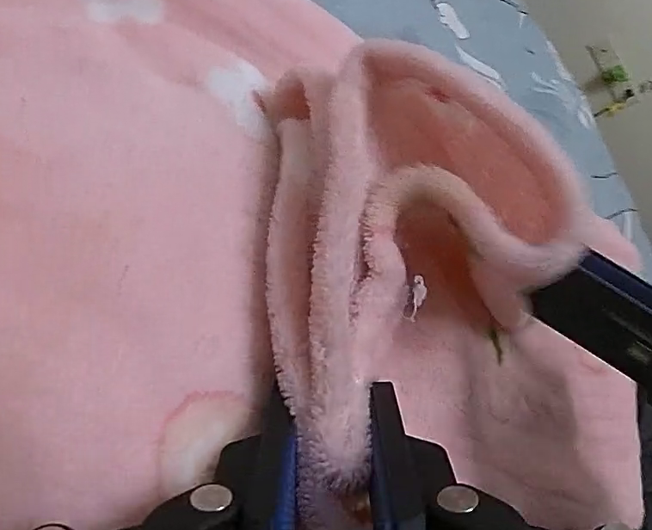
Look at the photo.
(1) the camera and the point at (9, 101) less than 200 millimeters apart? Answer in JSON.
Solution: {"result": true}
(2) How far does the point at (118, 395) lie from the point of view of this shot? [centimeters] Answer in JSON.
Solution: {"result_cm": 10}
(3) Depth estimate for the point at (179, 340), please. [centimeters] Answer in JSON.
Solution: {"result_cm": 11}
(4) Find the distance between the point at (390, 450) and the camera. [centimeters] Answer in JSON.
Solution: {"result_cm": 10}
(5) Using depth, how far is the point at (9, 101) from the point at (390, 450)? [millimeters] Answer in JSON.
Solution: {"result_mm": 120}
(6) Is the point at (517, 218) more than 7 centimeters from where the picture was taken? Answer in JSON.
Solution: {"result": true}
